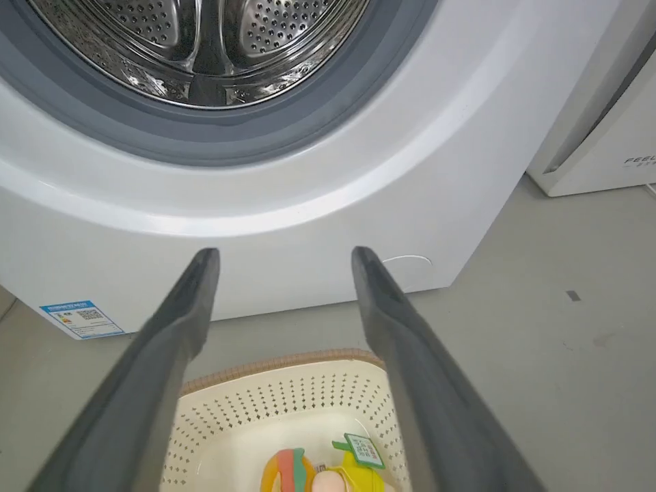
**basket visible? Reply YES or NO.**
YES

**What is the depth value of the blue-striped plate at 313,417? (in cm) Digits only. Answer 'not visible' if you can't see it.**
not visible

